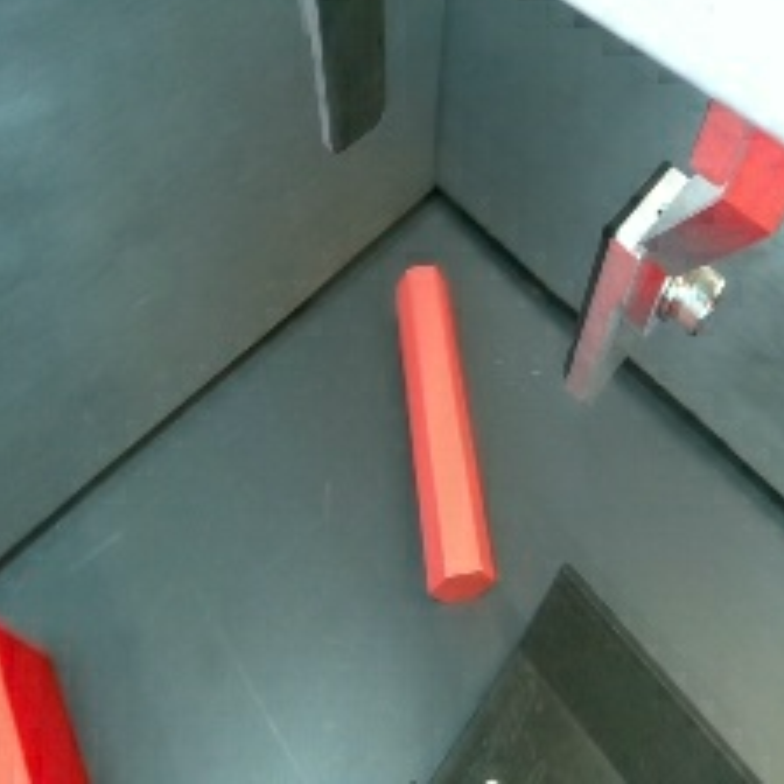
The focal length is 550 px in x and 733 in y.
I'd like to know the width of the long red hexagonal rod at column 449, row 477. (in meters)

0.032

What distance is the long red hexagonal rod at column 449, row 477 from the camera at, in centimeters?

28.1

